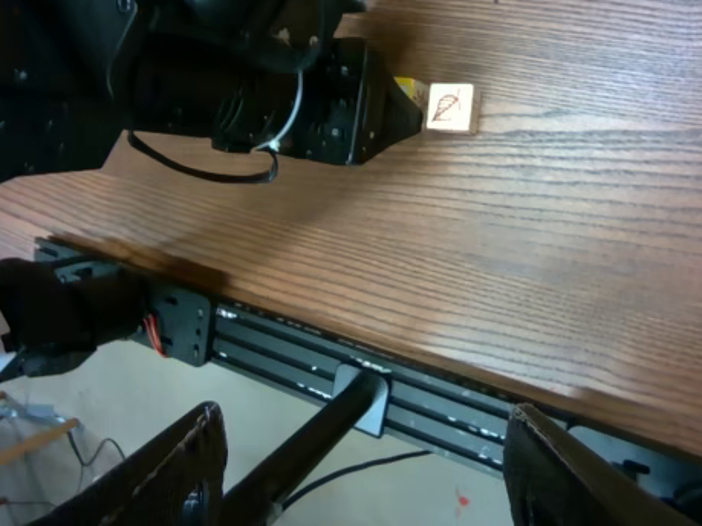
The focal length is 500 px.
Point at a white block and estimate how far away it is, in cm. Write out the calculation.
Pixel: (453, 97)
Endpoints: (429, 105), (478, 109)
Span in the image = √((478 − 429)² + (109 − 105)²) = 49 px
Actual span ≈ 3.3 cm
Depth = focal length × actual span / span in the image = 500 × 3.3 / 49 = 33.7 cm
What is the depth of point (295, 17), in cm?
23.6
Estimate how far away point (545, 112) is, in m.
0.34
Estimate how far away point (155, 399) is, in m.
1.64
